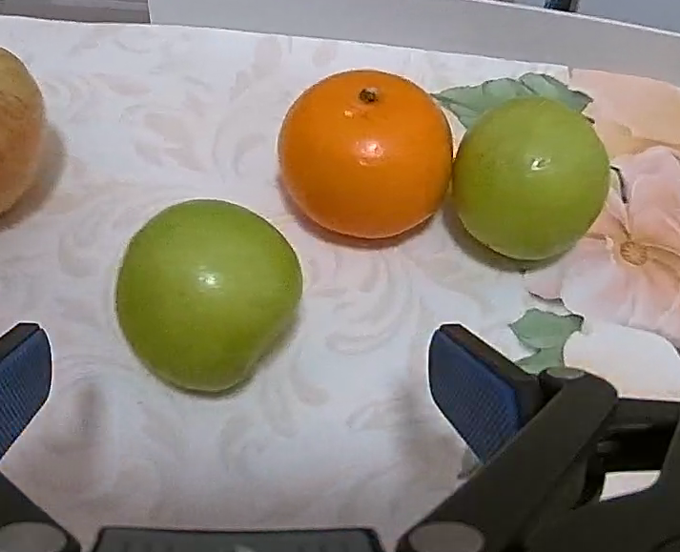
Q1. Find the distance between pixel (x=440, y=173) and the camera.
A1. 23.0 cm.

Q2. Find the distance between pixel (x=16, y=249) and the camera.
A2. 23.9 cm.

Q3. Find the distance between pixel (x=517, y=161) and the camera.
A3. 22.0 cm.

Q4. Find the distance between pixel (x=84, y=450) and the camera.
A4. 19.5 cm.

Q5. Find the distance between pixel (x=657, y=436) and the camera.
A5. 9.3 cm.

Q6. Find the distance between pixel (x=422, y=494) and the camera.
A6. 19.5 cm.

